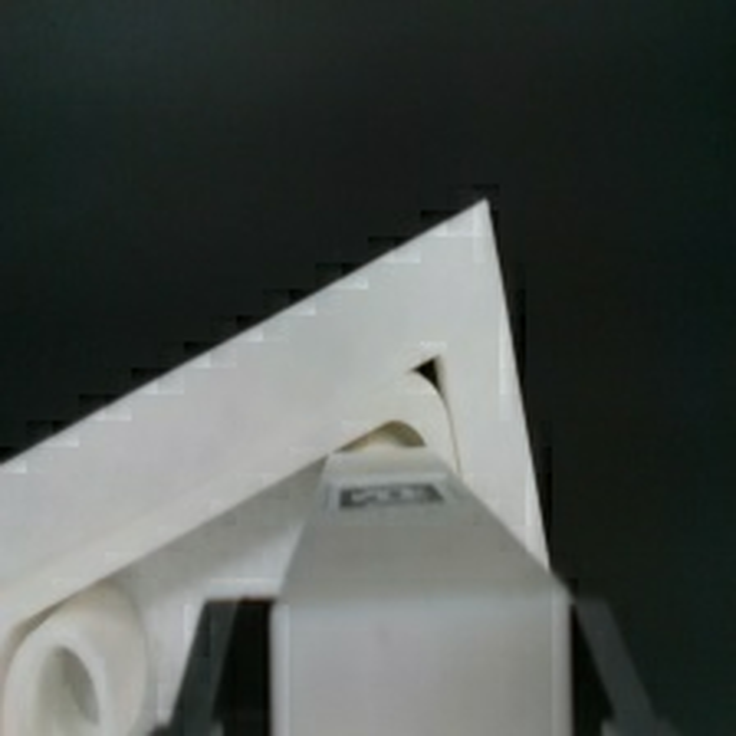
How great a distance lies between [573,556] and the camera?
7.10 inches

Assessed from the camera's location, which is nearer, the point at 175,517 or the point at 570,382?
the point at 175,517

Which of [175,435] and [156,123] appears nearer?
[175,435]

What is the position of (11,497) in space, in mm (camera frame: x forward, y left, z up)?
(153, 106, -22)

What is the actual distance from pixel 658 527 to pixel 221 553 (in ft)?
0.492

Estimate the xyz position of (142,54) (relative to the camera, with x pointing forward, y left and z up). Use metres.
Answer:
(0.175, 0.077, 0.058)

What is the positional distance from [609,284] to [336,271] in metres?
0.093

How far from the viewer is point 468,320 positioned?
0.151m

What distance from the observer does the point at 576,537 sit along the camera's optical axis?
0.591 ft

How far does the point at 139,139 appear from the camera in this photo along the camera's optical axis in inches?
6.93

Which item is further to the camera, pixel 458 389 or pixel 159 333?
pixel 159 333

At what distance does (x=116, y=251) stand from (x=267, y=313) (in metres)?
0.053

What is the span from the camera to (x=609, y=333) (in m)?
0.178

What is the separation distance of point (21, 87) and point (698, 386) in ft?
0.777

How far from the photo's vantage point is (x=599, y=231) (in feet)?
0.579

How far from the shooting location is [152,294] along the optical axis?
0.178 meters

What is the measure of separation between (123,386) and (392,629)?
0.480 feet

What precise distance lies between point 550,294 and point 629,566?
6.0 centimetres

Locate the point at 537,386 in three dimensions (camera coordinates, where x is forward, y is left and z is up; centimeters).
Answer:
(17.8, -5.6, -0.5)

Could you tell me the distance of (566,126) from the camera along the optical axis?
0.576 ft

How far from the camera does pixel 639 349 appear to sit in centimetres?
17.8
